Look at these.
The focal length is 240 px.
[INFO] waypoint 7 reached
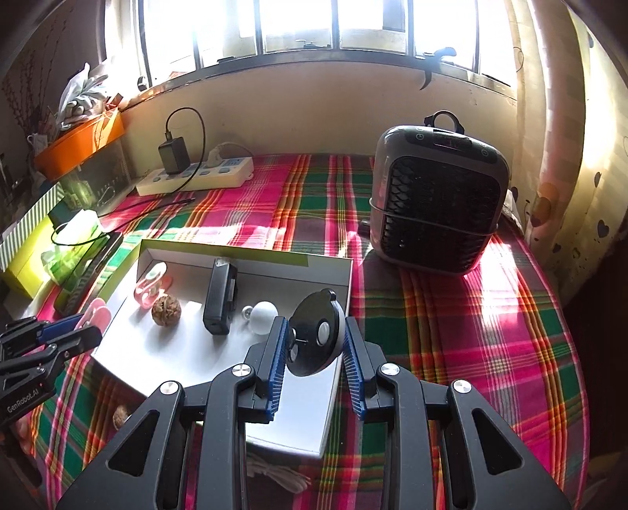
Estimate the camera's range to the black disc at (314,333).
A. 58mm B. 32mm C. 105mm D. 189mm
C
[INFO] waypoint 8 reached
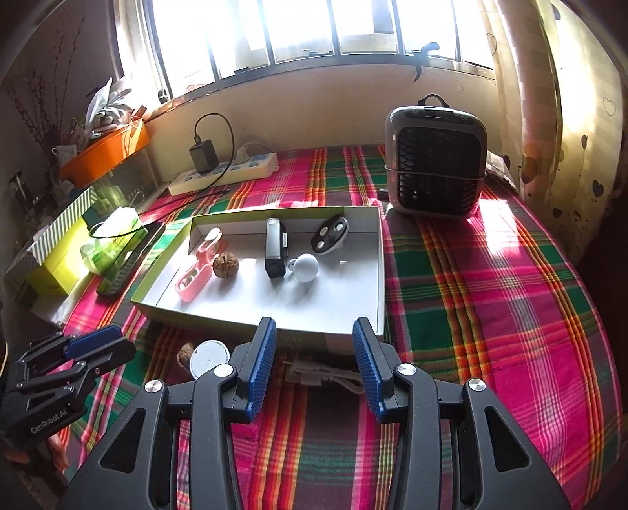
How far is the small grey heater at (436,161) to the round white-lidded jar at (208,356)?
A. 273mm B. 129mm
A
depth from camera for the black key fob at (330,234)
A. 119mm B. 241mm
B
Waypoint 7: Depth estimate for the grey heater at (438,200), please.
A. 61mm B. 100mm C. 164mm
C
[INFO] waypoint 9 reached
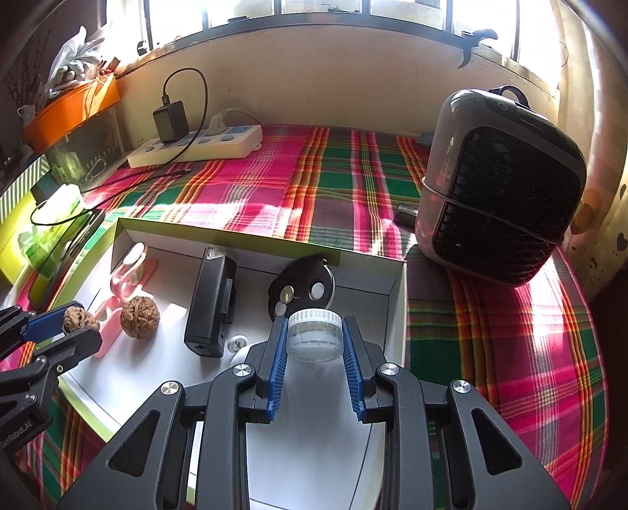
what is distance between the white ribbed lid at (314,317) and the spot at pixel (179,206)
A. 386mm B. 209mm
B
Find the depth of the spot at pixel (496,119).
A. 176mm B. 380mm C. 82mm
C
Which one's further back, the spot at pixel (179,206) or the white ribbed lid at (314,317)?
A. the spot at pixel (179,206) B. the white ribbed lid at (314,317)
A
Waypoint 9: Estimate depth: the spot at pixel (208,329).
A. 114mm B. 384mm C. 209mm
A
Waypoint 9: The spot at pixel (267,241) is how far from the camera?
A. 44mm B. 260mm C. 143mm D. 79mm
C
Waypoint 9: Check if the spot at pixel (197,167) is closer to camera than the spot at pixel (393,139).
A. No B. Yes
B
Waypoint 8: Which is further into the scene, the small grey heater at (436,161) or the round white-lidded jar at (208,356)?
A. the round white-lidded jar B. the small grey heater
B
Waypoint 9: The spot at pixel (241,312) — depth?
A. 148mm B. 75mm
A
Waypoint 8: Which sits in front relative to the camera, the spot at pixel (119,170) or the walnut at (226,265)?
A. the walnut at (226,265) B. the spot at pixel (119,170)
A
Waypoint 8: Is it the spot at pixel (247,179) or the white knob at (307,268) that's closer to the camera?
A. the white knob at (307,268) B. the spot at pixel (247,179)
A
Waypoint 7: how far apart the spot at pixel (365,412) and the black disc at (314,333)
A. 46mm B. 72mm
A
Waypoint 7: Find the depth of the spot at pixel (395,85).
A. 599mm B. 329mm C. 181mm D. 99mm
B
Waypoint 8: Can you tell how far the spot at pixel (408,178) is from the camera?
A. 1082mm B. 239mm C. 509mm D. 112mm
B
